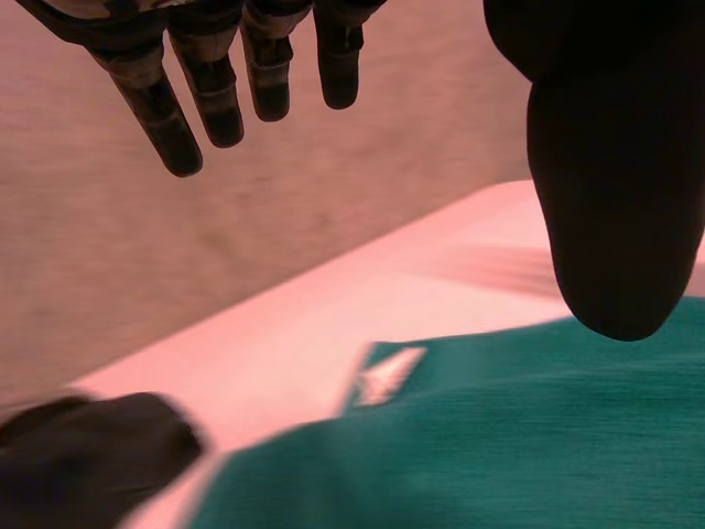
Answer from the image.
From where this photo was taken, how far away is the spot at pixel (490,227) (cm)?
Roughly 64.7 centimetres from the viewpoint.

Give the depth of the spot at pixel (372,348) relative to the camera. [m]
0.399 metres, roughly.

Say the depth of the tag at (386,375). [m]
I'd estimate 0.349 metres.

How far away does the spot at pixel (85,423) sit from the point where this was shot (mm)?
Looks like 328 millimetres.

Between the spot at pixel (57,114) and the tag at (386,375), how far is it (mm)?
About 516 millimetres, straight-line.

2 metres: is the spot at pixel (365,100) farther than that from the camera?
No

